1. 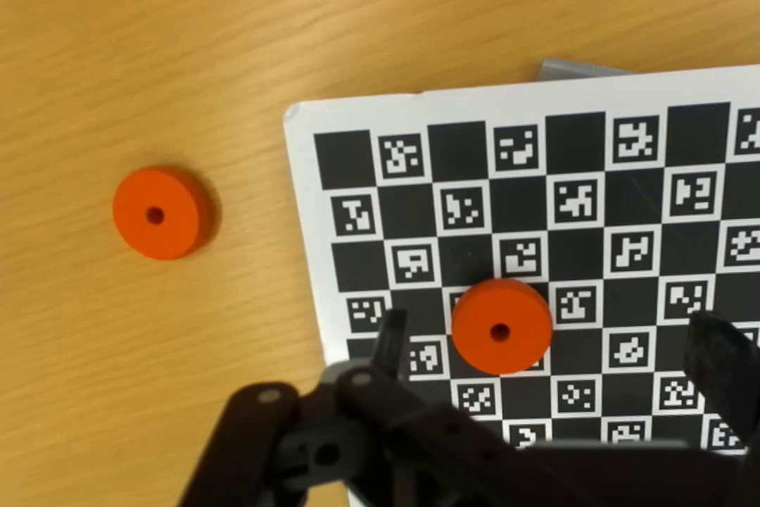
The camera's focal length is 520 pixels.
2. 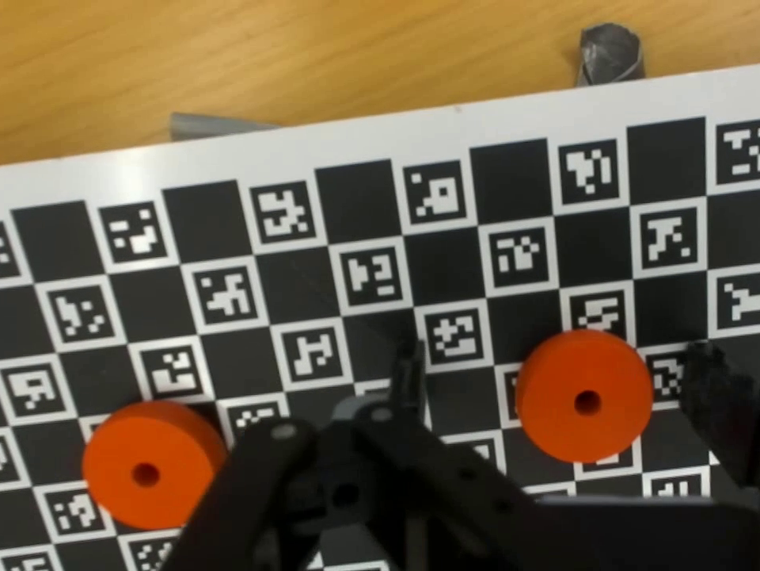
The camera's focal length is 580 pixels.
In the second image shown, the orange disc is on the right.
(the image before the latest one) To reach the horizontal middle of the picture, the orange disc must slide left.
